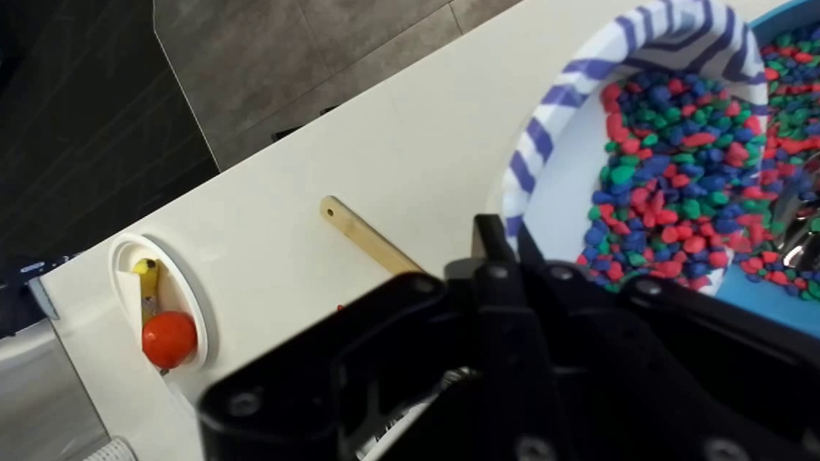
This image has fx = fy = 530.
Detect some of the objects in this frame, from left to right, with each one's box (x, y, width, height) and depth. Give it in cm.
1. white oval plate: [109, 233, 99, 136], 75.3 cm
2. yellow banana: [132, 259, 28, 66], 74.0 cm
3. red tomato: [142, 311, 55, 58], 71.7 cm
4. wooden utensil: [320, 196, 103, 79], 50.6 cm

